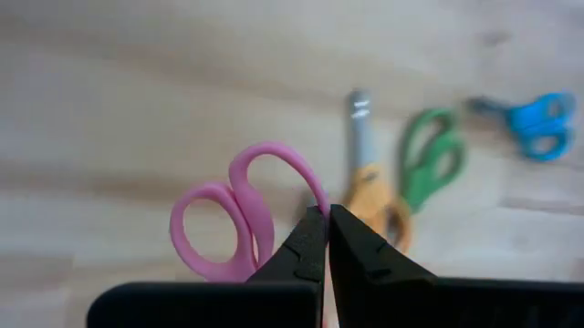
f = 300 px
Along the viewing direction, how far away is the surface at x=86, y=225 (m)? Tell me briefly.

From the lens, the surface at x=86, y=225 is about 0.144 m away.

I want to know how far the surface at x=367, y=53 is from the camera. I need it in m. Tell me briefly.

The surface at x=367, y=53 lies at roughly 0.181 m from the camera.

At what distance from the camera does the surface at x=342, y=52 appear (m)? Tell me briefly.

In camera coordinates, the surface at x=342, y=52 has a depth of 0.176 m.

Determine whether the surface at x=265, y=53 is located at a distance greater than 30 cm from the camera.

no

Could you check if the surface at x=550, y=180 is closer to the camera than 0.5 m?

yes

